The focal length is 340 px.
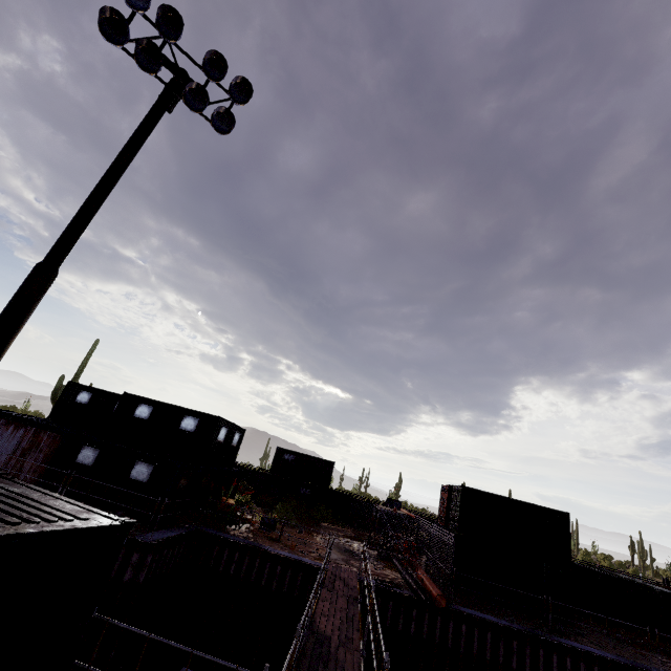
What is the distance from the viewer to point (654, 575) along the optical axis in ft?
215

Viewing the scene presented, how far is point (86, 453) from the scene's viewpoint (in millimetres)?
15805

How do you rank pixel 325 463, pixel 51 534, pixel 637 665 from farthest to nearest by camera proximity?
pixel 325 463, pixel 637 665, pixel 51 534

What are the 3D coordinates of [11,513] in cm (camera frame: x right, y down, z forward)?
(-325, 178, 336)

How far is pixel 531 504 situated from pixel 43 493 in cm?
2312

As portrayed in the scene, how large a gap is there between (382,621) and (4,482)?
15.2 m

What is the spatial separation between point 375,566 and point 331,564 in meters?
3.49

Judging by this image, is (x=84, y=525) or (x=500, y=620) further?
(x=500, y=620)

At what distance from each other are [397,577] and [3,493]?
17572 mm

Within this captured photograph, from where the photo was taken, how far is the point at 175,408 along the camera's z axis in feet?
62.3

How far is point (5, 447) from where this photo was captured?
1609 cm

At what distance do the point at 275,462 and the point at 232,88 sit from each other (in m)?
31.9

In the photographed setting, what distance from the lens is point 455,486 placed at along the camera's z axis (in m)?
22.0

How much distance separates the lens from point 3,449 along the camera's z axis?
16047mm

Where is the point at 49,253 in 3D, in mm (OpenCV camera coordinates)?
(-4990, -1437, 5859)

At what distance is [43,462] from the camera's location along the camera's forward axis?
15.7m

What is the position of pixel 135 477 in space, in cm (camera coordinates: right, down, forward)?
(-908, 646, 1526)

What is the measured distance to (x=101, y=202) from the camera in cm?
649

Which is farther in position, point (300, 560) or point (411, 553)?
point (411, 553)

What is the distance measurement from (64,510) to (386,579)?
1616 centimetres

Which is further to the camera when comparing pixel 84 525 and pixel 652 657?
pixel 652 657

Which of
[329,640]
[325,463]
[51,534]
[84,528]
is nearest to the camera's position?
[51,534]

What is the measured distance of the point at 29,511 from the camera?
3555mm
